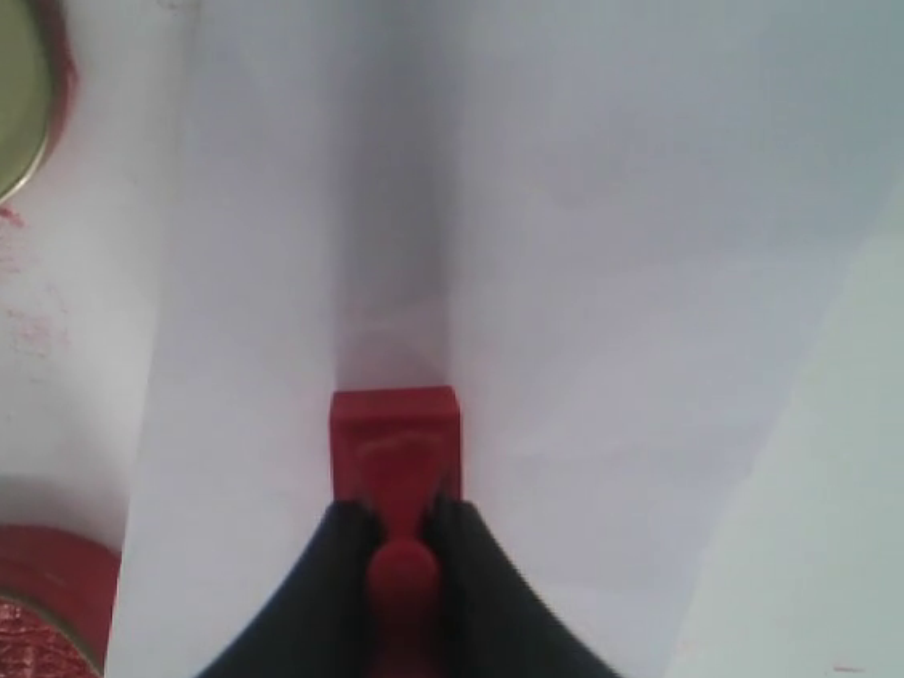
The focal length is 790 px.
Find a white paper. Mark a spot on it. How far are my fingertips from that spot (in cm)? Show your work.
Where the fingertips would meet: pixel (400, 559), depth ≈ 12.0 cm
White paper: pixel (589, 215), depth ≈ 13.2 cm
Forward = object depth − fingertip depth = 13.2 − 12.0 = 1.2 cm
Right of the fingertips ≈ 3.2 cm
Down from the fingertips ≈ -5.4 cm
Straight-line distance = √(forward² + right² + down²) = √(1.2² + 3.2² + (-5.4)²) = 6.4 cm
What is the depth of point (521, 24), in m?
0.124
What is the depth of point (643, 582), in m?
0.155
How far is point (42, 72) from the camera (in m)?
0.139
